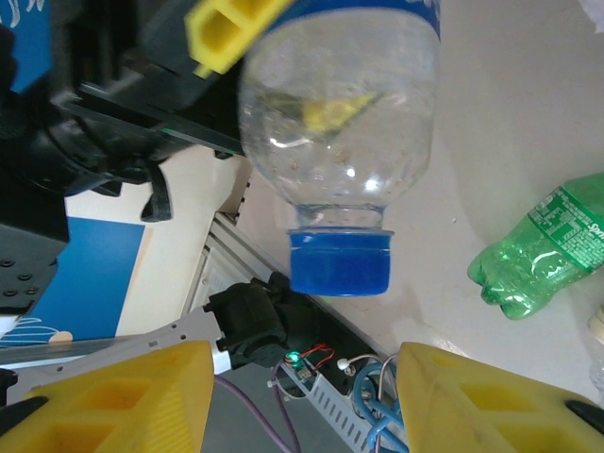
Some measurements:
The in-plane displacement between the gripper axis and the small bottle near column 338, row 80 amounts to 0.9 centimetres right and 6.2 centimetres up.
Measured left/right from the fingertips, the green bottle near column 554, row 247 sits 18.0 centimetres right.
Seen from the camera, the green bottle near column 554, row 247 lies at a depth of 26.4 centimetres.
The axial distance from the jaws to the small bottle near column 338, row 80 is 4.0 centimetres.
